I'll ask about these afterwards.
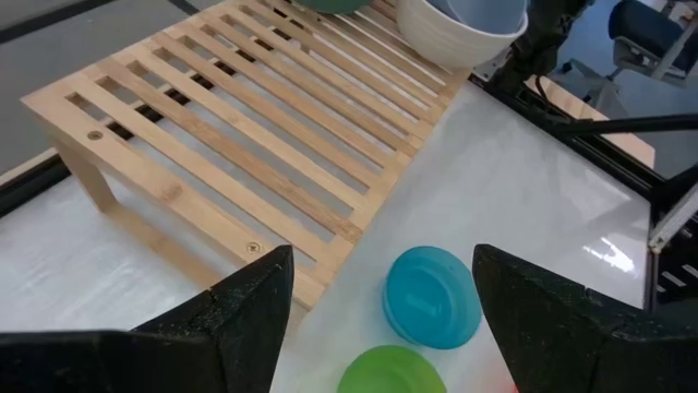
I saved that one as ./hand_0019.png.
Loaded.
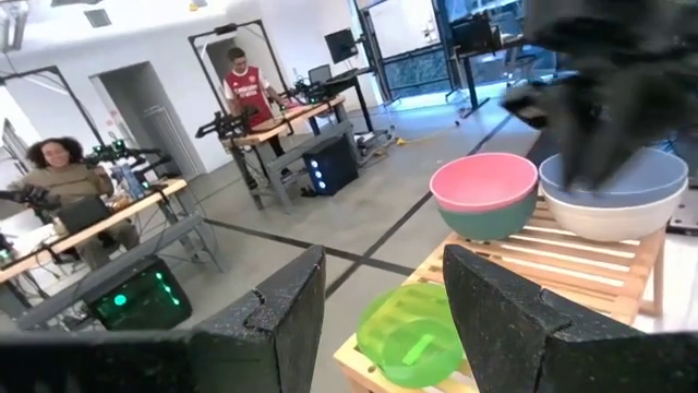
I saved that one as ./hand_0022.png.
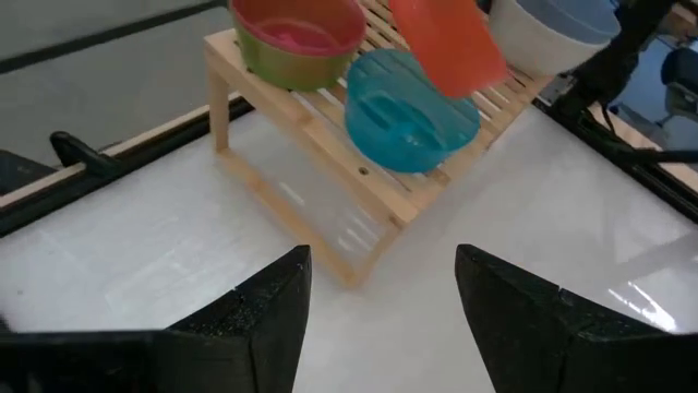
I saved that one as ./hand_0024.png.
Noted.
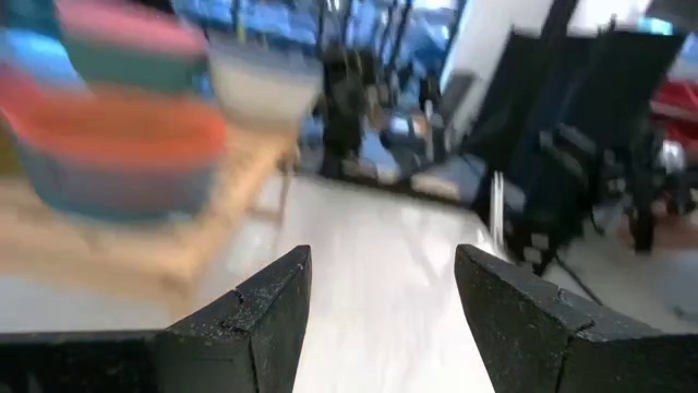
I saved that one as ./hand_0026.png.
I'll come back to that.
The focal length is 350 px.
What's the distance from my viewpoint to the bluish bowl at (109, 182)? 20.2 centimeters, roughly.
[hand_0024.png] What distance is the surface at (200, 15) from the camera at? Its depth is about 203.3 centimeters.
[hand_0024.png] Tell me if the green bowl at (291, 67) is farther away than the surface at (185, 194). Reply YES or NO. NO
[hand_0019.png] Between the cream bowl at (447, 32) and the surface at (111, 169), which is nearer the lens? The nearer one is the surface at (111, 169).
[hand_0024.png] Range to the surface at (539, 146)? The depth is 70.0 centimeters.
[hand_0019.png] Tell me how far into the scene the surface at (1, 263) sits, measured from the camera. Maybe 33.6 centimeters.
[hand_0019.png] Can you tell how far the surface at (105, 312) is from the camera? Looks like 34.1 centimeters.
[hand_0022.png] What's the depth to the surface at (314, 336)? Somewhere near 8.9 centimeters.
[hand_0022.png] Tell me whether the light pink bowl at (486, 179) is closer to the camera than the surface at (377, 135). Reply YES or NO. YES
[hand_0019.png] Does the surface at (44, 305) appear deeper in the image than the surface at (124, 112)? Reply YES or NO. YES
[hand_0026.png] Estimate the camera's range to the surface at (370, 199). The camera is 83.2 centimeters from the surface at (370, 199).
